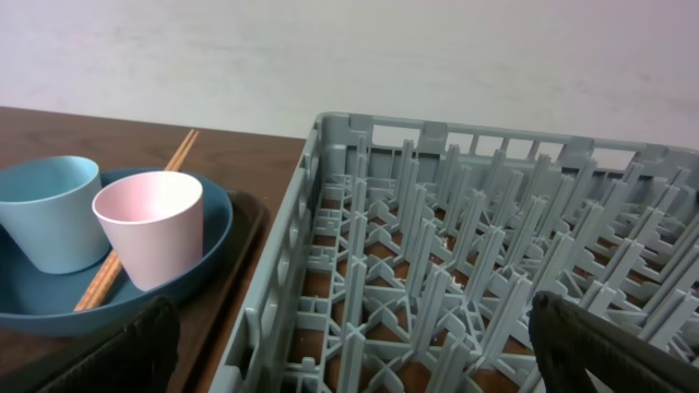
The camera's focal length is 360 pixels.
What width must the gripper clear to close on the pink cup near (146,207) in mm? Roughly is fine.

70

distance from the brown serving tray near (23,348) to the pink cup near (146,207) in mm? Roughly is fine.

126

